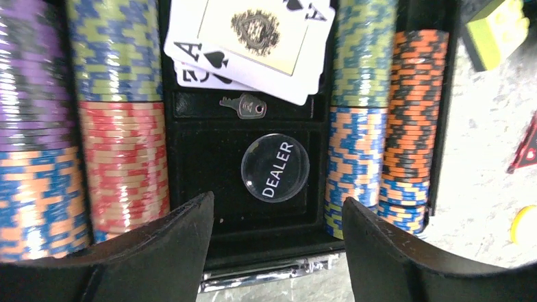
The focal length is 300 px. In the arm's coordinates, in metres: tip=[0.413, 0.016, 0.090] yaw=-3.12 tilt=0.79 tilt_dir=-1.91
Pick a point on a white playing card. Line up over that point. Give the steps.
White playing card: at (279, 77)
Going straight down, the gripper lands at: (251, 177)
Offset right in the image: about 0.014 m
Offset up in the image: about 0.067 m
Image right, in the arm's axes = (cos(yaw), sin(yaw)) = (cos(-3.12), sin(-3.12)) = (-1.000, -0.022)
Image up, in the arm's axes = (-sin(yaw), cos(yaw)) = (0.022, -1.000)
Move = offset right * image right + offset up * image up = 0.014 * (-1.000, -0.022) + 0.067 * (0.022, -1.000) = (-0.013, -0.067) m
Goal = tip + move = (0.413, 0.016) + (-0.013, -0.067) = (0.400, -0.051) m
Distance to move = sqrt((-0.013)^2 + (-0.067)^2) = 0.068 m
Lined up already (within 0.02 m)? 0.068 >= 0.02, so no
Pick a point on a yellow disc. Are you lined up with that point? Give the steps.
Yellow disc: at (529, 222)
Going straight down, the gripper lands at: (251, 177)
Offset right in the image: about 0.325 m
Offset up in the image: about -0.075 m
Image right, in the arm's axes = (cos(yaw), sin(yaw)) = (cos(-3.12), sin(-3.12)) = (-1.000, -0.022)
Image up, in the arm's axes = (-sin(yaw), cos(yaw)) = (0.022, -1.000)
Move = offset right * image right + offset up * image up = 0.325 * (-1.000, -0.022) + (-0.075) * (0.022, -1.000) = (-0.327, 0.068) m
Goal = tip + move = (0.413, 0.016) + (-0.327, 0.068) = (0.086, 0.084) m
Distance to move = sqrt((-0.327)^2 + 0.068^2) = 0.334 m
Lined up (within 0.02 m)? 0.334 >= 0.02, so no
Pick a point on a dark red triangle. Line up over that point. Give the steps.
Dark red triangle: at (533, 154)
Going straight down, the gripper lands at: (251, 177)
Offset right in the image: about 0.309 m
Offset up in the image: about 0.005 m
Image right, in the arm's axes = (cos(yaw), sin(yaw)) = (cos(-3.12), sin(-3.12)) = (-1.000, -0.022)
Image up, in the arm's axes = (-sin(yaw), cos(yaw)) = (0.022, -1.000)
Move = offset right * image right + offset up * image up = 0.309 * (-1.000, -0.022) + 0.005 * (0.022, -1.000) = (-0.309, -0.012) m
Goal = tip + move = (0.413, 0.016) + (-0.309, -0.012) = (0.104, 0.004) m
Distance to move = sqrt((-0.309)^2 + (-0.012)^2) = 0.309 m
Lined up already (within 0.02 m)? 0.309 >= 0.02, so no
